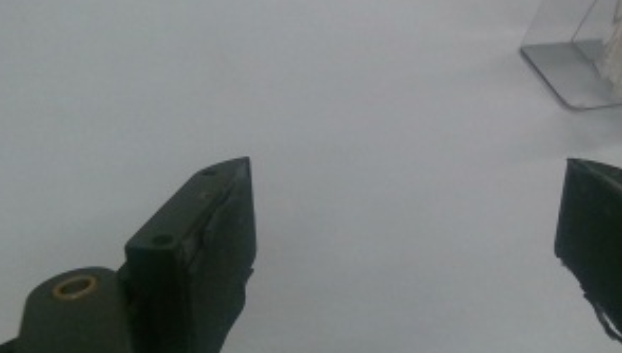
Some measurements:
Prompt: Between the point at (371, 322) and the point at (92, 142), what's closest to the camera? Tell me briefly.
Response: The point at (371, 322) is the nearer one.

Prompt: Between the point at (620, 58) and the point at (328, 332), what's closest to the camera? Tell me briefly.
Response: The point at (328, 332) is the nearer one.

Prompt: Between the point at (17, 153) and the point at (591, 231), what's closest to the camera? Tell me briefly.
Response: The point at (591, 231) is the nearer one.

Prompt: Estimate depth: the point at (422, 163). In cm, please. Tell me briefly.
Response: 20.7 cm.

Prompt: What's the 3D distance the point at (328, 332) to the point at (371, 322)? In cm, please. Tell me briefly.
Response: Close to 1.5 cm.

